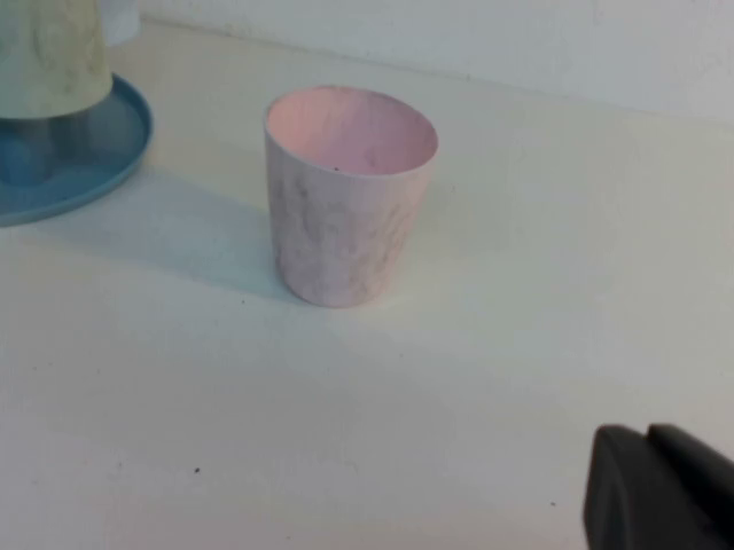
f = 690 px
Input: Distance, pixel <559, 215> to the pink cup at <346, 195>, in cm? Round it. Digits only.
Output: 21
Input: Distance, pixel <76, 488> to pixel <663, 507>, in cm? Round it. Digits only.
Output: 23
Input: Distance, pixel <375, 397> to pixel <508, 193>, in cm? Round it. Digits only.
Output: 21
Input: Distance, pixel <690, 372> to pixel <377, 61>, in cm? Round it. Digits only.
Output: 37
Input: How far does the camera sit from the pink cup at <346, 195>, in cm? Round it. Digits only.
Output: 30
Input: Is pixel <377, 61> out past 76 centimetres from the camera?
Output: no
